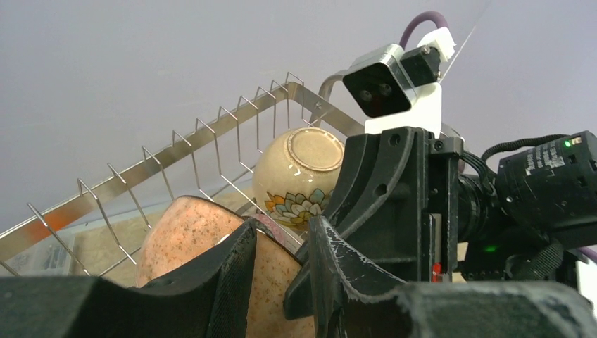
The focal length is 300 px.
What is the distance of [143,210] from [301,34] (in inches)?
18.86

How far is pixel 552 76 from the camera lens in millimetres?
606

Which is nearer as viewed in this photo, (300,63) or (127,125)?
(127,125)

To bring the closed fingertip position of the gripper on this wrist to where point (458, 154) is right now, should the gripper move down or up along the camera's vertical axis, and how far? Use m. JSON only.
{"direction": "up", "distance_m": 0.035}

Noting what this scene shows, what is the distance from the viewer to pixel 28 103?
1.335 feet

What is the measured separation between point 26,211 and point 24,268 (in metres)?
0.096

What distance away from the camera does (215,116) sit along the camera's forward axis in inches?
22.22

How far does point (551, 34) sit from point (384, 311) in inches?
31.12

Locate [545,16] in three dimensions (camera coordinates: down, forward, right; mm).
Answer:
(-311, 598, 486)

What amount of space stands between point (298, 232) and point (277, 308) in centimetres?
18.9

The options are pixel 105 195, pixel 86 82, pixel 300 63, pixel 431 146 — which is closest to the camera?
pixel 431 146

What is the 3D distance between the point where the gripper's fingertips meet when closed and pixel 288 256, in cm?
1.9

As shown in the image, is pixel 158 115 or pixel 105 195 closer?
pixel 105 195

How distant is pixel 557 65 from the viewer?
23.41 inches

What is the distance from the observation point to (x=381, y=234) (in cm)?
17.0

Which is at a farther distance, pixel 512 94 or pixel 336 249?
pixel 512 94

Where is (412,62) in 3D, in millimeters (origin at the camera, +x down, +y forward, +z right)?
(-71, 195, 71)

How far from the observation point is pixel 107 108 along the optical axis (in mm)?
460

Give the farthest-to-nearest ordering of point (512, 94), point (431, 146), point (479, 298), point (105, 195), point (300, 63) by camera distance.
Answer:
point (512, 94) → point (300, 63) → point (105, 195) → point (431, 146) → point (479, 298)

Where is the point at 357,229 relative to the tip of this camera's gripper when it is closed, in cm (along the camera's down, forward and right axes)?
(0.7, 1.9, 3.8)

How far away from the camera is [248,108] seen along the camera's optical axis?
364 mm

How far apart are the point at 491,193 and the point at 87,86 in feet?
1.666

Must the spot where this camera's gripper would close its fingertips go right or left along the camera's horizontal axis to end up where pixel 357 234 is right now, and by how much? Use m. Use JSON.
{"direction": "right", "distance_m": 0.038}

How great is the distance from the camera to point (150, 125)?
0.517 m

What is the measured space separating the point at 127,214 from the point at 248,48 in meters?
0.420

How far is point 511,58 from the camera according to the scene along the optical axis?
66.5 centimetres

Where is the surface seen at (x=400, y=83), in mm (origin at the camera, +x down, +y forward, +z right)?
(-57, 196, 63)
